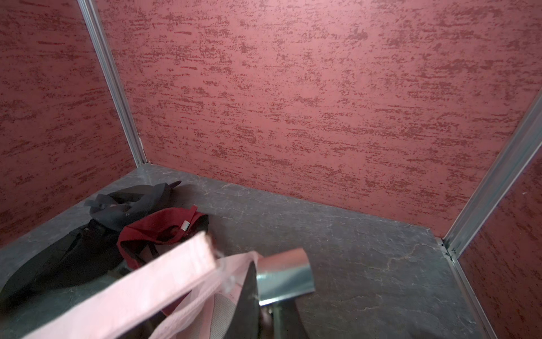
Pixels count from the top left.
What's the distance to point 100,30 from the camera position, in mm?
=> around 653 mm
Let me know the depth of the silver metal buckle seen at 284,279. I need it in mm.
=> around 69 mm
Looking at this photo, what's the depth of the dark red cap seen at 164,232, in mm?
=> around 488 mm
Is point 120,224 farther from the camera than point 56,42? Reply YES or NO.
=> NO
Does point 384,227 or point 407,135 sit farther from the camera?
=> point 384,227
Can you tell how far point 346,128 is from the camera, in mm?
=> around 517 mm
